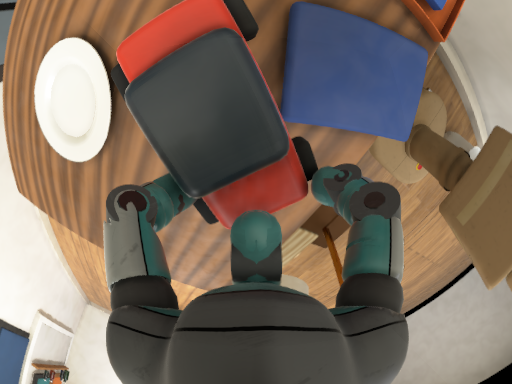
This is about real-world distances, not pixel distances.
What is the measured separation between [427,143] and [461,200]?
340 millimetres

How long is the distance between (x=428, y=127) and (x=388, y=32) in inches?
31.18

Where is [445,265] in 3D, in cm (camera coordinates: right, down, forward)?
(325.7, 126.3, 208.5)

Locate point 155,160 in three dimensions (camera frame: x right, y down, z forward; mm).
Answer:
(-123, -38, 217)

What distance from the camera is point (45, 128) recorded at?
158 millimetres

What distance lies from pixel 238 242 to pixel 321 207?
117.2 centimetres

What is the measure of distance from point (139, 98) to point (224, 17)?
52mm

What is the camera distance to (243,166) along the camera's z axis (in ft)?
0.247

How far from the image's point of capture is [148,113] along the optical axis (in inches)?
2.36

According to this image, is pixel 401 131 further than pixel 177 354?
Yes

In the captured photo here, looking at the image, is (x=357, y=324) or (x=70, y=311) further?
(x=70, y=311)

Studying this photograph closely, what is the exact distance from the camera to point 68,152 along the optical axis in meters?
0.185

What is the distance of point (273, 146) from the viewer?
0.237ft

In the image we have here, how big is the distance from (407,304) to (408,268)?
8.171 ft

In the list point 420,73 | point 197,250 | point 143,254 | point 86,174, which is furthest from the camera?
point 197,250

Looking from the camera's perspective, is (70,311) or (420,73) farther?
(70,311)

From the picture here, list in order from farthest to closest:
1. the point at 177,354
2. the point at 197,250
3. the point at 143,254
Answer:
the point at 197,250 → the point at 143,254 → the point at 177,354

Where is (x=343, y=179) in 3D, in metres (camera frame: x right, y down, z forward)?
(0.043, -0.006, 0.090)

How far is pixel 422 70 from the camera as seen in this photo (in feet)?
0.417

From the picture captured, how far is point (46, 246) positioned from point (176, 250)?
2.778 metres

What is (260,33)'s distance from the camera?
0.141m

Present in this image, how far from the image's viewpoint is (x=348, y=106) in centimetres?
16.1

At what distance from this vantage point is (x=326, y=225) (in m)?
1.265
